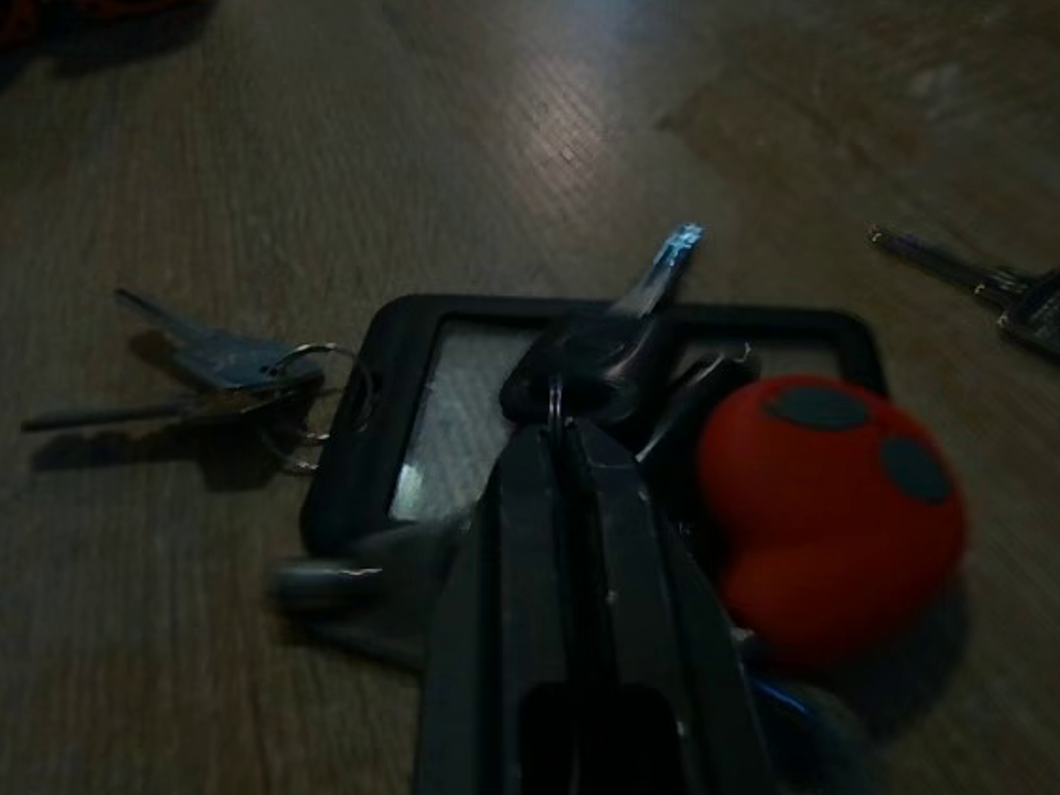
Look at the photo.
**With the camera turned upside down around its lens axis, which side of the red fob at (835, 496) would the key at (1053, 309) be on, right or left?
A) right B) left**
B) left

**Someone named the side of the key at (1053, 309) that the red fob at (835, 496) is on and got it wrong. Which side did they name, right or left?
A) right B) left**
A) right

